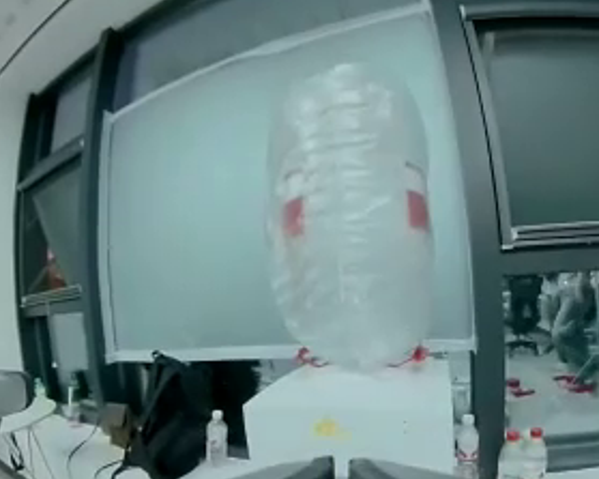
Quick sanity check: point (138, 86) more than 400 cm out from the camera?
No

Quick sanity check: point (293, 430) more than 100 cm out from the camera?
No

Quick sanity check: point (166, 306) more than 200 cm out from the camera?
No

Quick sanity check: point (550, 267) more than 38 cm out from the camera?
Yes

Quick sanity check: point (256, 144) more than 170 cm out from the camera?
No

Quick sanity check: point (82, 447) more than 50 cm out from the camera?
Yes

